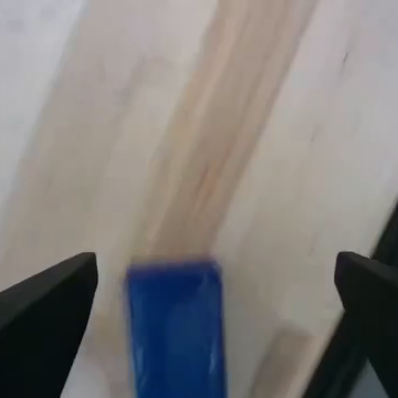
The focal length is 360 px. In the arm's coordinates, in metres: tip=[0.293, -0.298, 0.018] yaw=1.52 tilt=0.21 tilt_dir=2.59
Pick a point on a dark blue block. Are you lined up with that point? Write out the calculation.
Dark blue block: at (175, 325)
Going straight down, the gripper lands at: (205, 238)
Error right in the picture ≈ -0.014 m
Error up in the picture ≈ -0.028 m
Picture right, in the arm's axes = (cos(yaw), sin(yaw)) = (cos(1.52), sin(1.52)) = (0.051, 0.999)
Picture up, in the arm's axes = (-sin(yaw), cos(yaw)) = (-0.999, 0.051)
Move = error right × picture right + error up × picture up = -0.014 × (0.051, 0.999) + (-0.028) × (-0.999, 0.051) = (0.027, -0.015) m
Target = tip + move = (0.293, -0.298) + (0.027, -0.015) = (0.320, -0.313) m
Length of the move = √(0.027² + (-0.015)²) = 0.031 m
Lined up (within 0.02 m)? 0.031 ≥ 0.02, so no
